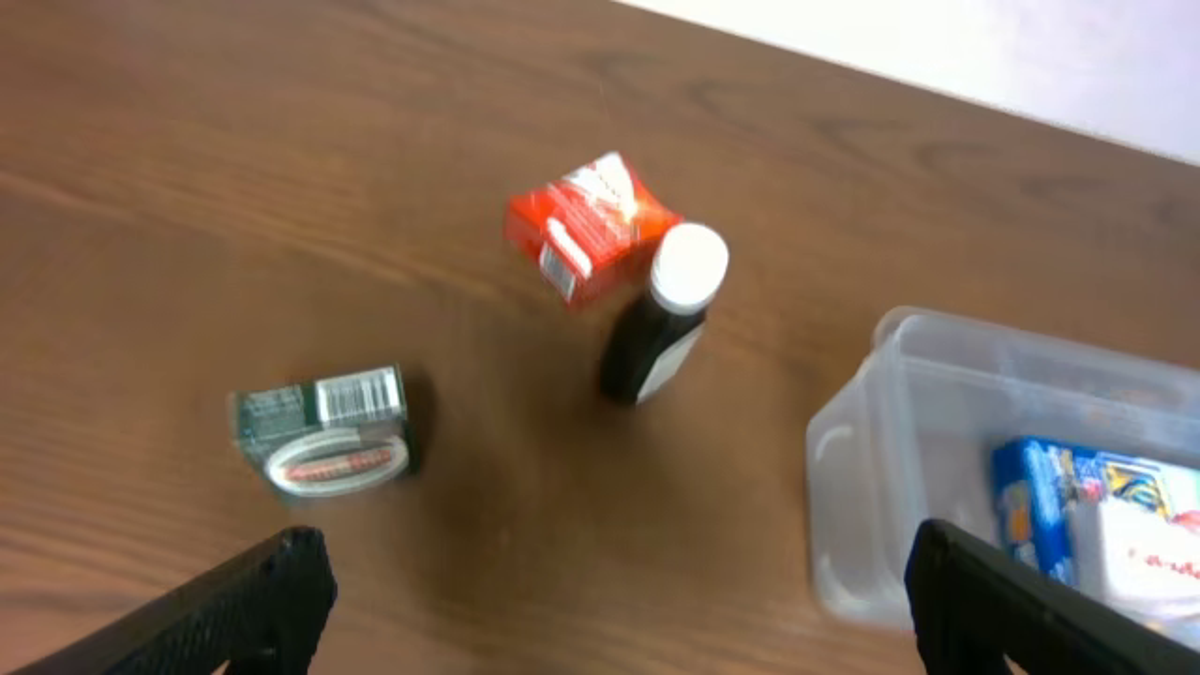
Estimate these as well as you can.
| Euclidean distance the bottle near 660,321 to the container near 964,383 | 171 mm |
| the red box vs the white cap closest | the white cap |
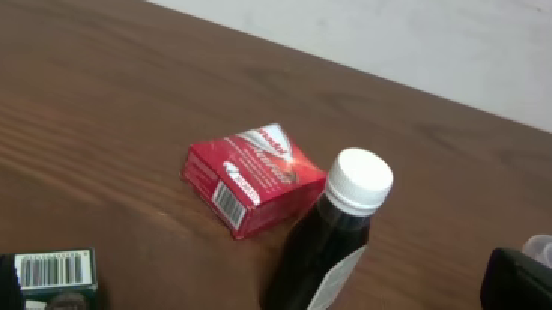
| Euclidean distance the white cap near 361,176 to the bottle near 328,238 | 39 mm |
| the red box vs the bottle closest | the bottle |
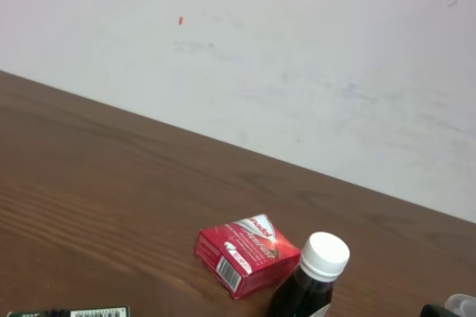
| Euclidean distance the white cap near 326,252 to the bottle near 302,297 | 38 mm |
| the red box vs the white cap closest | the white cap |
